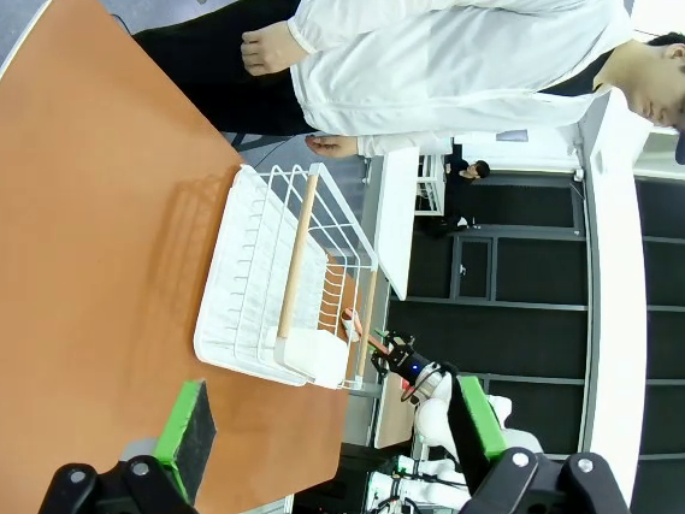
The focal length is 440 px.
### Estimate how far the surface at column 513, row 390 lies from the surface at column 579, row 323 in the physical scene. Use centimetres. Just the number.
70.7

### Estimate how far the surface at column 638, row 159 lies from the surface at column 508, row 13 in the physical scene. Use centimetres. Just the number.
335.5

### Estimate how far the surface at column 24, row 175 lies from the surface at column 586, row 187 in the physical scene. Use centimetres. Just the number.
371.2

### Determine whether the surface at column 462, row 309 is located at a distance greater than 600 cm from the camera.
nope

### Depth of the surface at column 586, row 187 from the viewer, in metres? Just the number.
3.185

